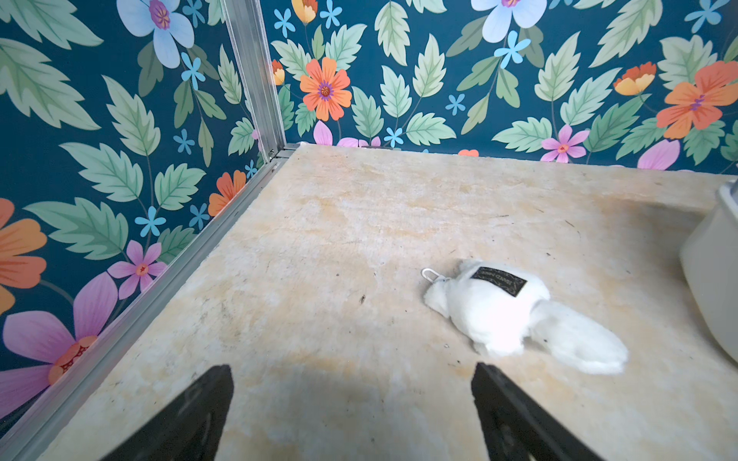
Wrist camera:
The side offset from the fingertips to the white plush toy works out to 9.6cm right.
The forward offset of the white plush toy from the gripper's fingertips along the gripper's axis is 5.9cm.
